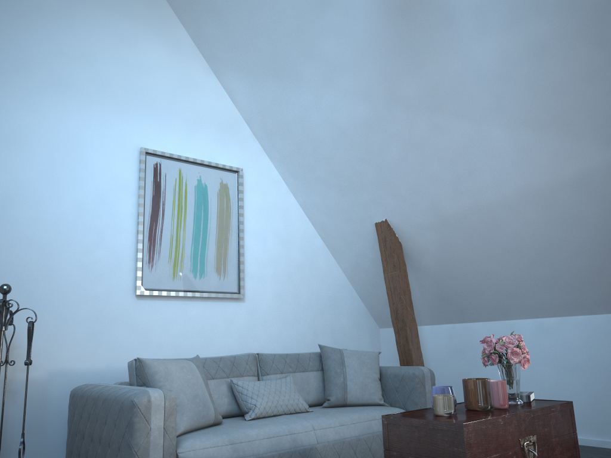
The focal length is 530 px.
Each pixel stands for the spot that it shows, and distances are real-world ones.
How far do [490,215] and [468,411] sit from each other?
6.63 feet

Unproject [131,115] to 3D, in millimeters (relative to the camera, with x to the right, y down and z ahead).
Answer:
(-1412, -918, 4295)

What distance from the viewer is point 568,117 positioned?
3.29 m

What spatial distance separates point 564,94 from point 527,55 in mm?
327

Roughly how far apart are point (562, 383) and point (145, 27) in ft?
14.7

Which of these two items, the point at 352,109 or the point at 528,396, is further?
the point at 352,109

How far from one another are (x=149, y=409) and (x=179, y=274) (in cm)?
172

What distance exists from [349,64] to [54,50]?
2227mm

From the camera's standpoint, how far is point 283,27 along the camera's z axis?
13.6 feet

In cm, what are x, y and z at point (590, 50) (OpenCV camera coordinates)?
(162, -101, 301)

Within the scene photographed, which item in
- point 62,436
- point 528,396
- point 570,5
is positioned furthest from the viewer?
point 62,436

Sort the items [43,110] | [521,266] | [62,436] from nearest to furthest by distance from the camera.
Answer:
1. [62,436]
2. [43,110]
3. [521,266]

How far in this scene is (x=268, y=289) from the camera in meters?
4.83

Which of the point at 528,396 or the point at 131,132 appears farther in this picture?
the point at 131,132

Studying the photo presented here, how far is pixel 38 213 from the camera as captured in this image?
12.2 ft

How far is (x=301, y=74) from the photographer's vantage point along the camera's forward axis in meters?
4.31

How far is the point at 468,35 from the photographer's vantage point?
336 centimetres

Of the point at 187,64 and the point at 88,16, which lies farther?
the point at 187,64

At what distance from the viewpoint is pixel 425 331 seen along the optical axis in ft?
17.0

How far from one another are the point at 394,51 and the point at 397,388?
2.50m

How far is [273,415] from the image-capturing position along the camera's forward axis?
3.55m

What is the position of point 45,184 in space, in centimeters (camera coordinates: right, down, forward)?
(-185, -32, 377)

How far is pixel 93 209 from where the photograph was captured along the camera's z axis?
3.96 meters
